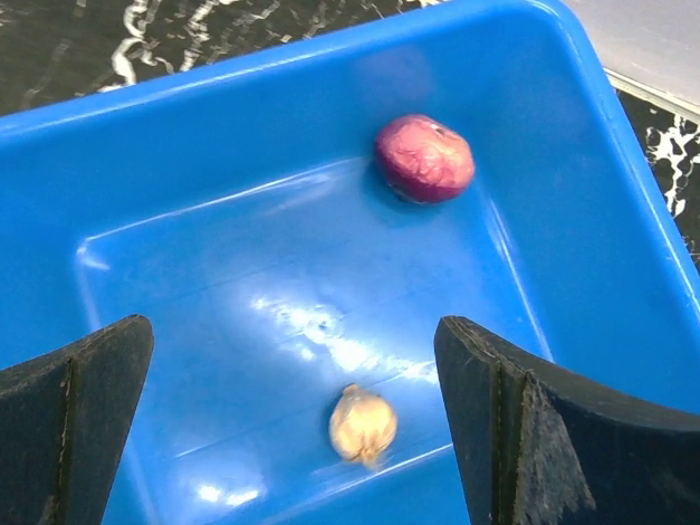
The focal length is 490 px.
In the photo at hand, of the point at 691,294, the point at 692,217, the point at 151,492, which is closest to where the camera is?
the point at 691,294

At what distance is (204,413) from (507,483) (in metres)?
0.287

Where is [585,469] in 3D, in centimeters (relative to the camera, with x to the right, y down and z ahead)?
(3.4, 3.0, 7.2)

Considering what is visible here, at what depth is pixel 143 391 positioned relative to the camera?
1.108 feet

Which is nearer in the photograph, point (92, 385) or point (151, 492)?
point (92, 385)

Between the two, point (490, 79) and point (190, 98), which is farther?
point (490, 79)

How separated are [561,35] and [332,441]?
0.996ft

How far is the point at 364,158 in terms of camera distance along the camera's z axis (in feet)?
1.286

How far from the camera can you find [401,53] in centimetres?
29.3

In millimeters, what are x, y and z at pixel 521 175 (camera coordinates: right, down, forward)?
(126, -63, 365)

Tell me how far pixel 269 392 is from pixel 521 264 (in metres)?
0.220

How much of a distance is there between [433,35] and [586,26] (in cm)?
21.5

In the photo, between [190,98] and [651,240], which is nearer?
[190,98]

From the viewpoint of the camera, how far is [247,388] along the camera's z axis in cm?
34.9

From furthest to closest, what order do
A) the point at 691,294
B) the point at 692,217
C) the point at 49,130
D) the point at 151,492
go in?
the point at 692,217 > the point at 151,492 > the point at 691,294 > the point at 49,130

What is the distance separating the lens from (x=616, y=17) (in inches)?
16.00

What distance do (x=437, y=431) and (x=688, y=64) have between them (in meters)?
0.369

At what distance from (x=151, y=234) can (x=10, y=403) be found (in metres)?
0.299

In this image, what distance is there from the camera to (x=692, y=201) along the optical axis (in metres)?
0.438

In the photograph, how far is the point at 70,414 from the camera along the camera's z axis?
0.313 ft

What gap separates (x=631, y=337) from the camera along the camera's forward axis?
317mm

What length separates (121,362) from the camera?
0.399 feet

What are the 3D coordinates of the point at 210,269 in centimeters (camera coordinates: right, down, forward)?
(-10.6, 0.6, 35.9)
